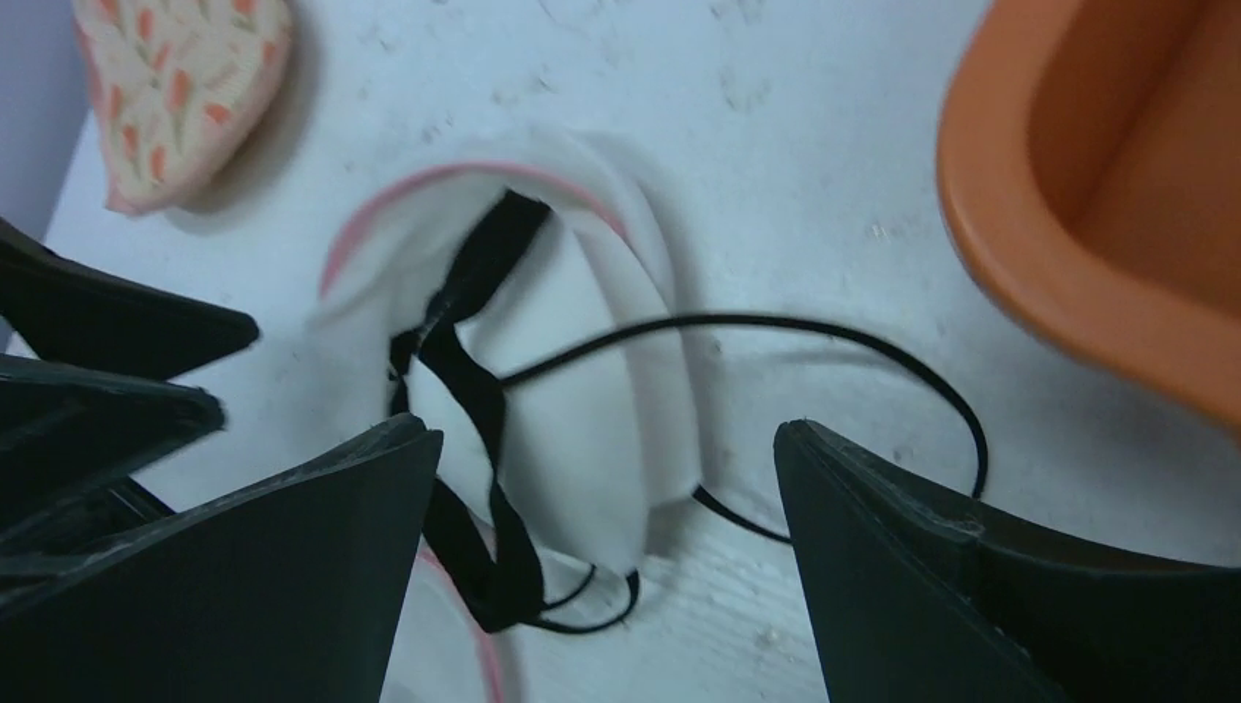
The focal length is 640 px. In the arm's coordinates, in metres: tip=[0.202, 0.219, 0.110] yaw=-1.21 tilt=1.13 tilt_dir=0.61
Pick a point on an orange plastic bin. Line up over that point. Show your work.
Orange plastic bin: at (1092, 125)
Going straight down, the gripper lands at: (740, 446)
Offset right in the picture: about 0.115 m
Offset up in the picture: about 0.084 m
Picture right, in the arm's axes = (cos(yaw), sin(yaw)) = (cos(-1.21), sin(-1.21)) = (0.353, -0.936)
Picture up, in the arm's axes = (-sin(yaw), cos(yaw)) = (0.936, 0.353)
Move = offset right * picture right + offset up * picture up = 0.115 * (0.353, -0.936) + 0.084 * (0.936, 0.353) = (0.119, -0.078) m
Target = tip + move = (0.202, 0.219) + (0.119, -0.078) = (0.321, 0.141) m
Distance to move = sqrt(0.119^2 + (-0.078)^2) = 0.142 m
Lined up before moving (within 0.02 m)? 0.142 >= 0.02, so no
